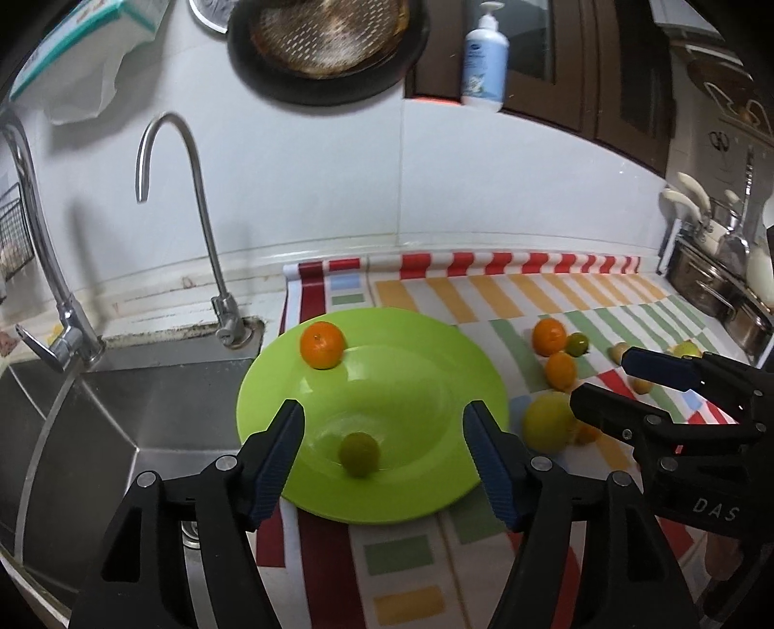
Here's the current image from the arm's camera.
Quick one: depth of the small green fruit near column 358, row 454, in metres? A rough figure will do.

0.18 m

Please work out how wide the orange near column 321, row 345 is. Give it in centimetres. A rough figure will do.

4 cm

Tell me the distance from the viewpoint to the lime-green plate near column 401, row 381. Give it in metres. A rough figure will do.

0.26 m

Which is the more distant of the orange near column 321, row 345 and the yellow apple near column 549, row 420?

the orange

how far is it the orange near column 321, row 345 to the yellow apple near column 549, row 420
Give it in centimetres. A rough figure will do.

20 cm

